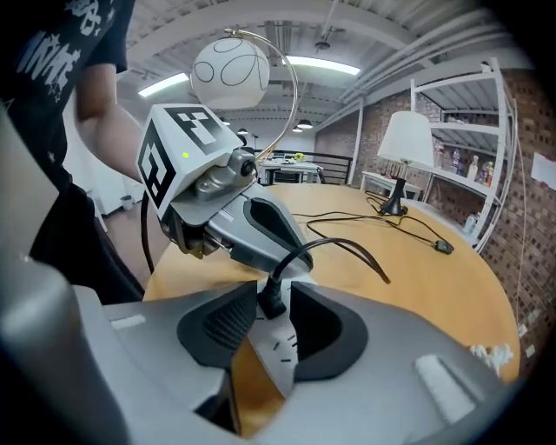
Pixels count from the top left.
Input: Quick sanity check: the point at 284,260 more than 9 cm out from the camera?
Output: Yes.
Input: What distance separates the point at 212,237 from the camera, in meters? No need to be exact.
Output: Approximately 0.12 m.
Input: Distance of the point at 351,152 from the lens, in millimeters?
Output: I'd estimate 2943 mm.
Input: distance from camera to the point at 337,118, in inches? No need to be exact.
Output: Looks like 132 in.
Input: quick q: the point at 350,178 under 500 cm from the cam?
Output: Yes.
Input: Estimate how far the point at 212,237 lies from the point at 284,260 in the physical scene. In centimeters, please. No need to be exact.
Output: Approximately 7 cm.
